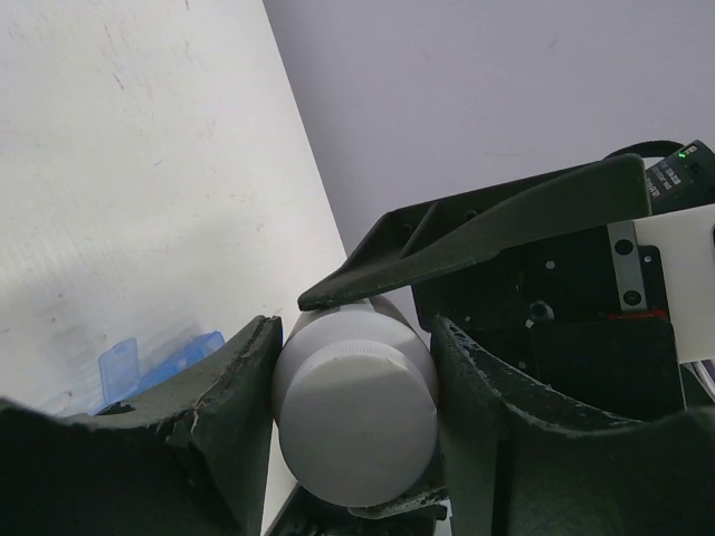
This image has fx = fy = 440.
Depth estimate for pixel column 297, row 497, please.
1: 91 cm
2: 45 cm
2: 45 cm

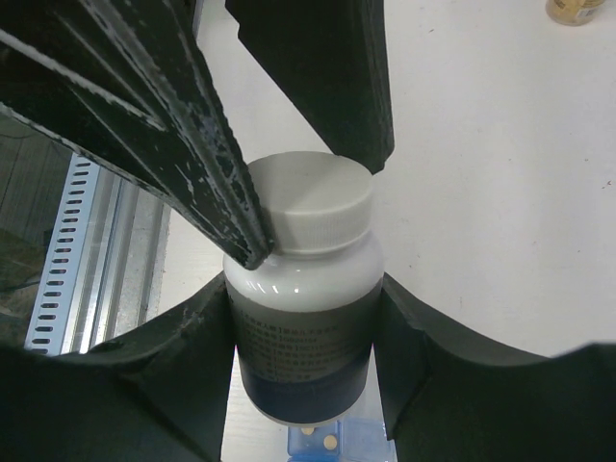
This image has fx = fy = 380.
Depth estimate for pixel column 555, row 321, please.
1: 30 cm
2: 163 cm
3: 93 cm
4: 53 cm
1: 30 cm

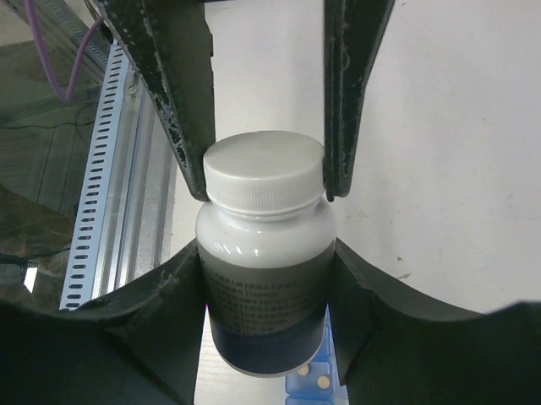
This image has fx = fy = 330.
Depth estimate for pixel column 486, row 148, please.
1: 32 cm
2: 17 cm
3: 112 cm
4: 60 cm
1: 32 cm

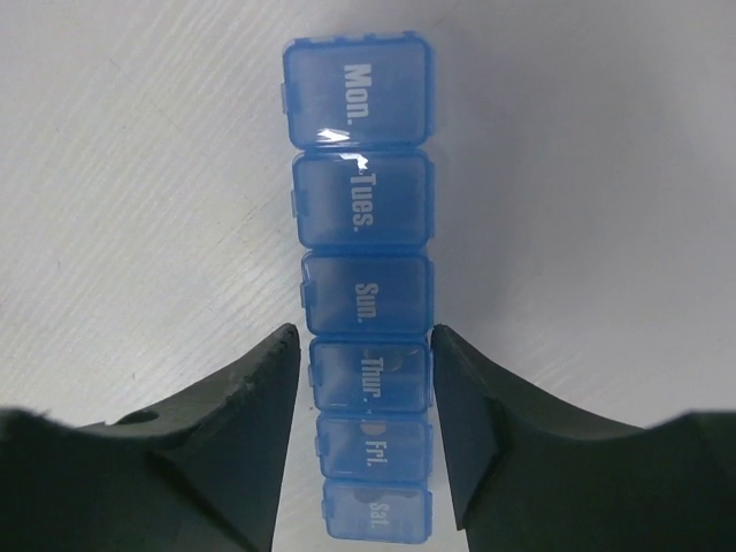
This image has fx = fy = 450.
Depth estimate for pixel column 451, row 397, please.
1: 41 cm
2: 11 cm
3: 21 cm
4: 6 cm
2: 11 cm

